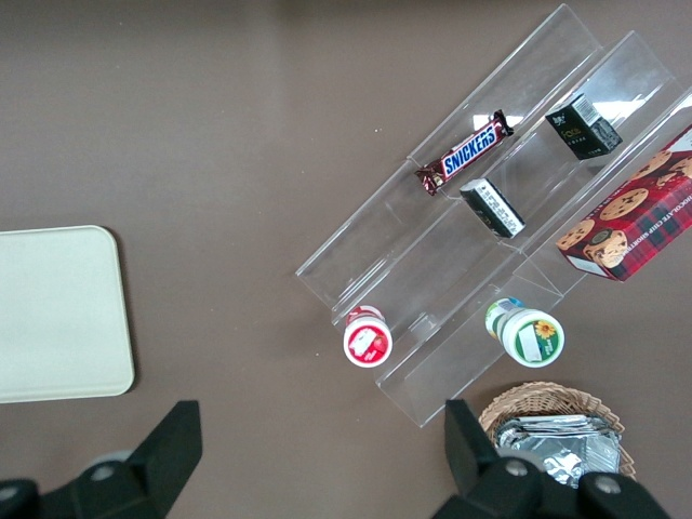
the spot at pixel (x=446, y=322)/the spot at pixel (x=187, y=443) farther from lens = spot at pixel (x=446, y=322)
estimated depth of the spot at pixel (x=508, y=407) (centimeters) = 62
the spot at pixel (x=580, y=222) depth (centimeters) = 46
